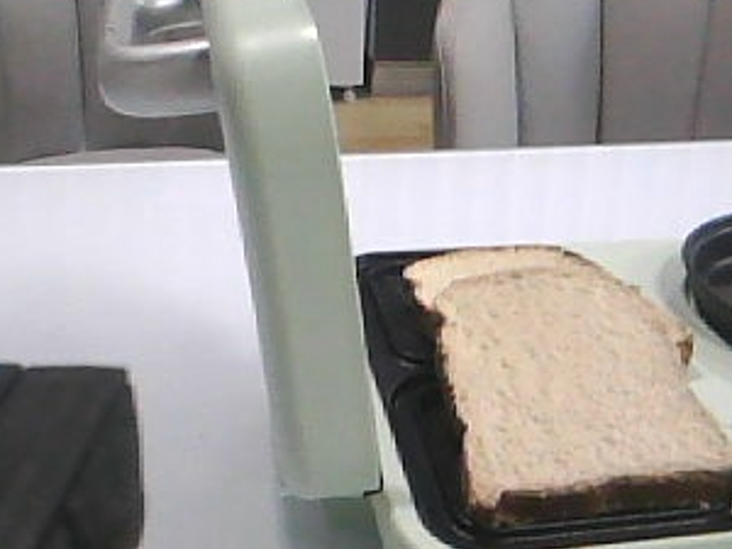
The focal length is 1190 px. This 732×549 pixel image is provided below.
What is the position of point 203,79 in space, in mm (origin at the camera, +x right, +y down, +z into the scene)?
(-48, -58, 355)

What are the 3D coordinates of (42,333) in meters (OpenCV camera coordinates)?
(-0.176, 0.031, 0.679)

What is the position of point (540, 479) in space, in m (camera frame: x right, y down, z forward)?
(0.064, 0.074, 0.439)

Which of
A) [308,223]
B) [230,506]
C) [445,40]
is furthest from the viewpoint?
[445,40]

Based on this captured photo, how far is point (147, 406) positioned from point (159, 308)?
10.6cm

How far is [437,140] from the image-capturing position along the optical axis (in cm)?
135.7

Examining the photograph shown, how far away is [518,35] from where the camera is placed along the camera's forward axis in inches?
55.14

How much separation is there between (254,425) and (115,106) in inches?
10.06

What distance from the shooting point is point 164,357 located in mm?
657

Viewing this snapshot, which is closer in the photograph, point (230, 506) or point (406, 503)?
point (406, 503)

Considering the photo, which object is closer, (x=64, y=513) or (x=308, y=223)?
(x=64, y=513)

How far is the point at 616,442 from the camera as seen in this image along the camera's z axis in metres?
0.45

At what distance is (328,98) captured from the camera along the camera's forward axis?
0.32 meters

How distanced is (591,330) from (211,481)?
185 millimetres

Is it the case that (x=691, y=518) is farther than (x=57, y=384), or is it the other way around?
(x=691, y=518)

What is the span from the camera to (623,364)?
1.612ft

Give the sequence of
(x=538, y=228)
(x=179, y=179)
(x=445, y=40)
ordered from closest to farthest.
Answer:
(x=538, y=228) → (x=179, y=179) → (x=445, y=40)

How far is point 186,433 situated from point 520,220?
1.104ft

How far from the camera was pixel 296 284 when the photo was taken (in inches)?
13.54

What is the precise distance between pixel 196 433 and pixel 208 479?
0.04m

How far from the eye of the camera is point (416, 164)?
3.051 feet

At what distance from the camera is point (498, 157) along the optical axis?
0.95m

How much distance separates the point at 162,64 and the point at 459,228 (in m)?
0.48
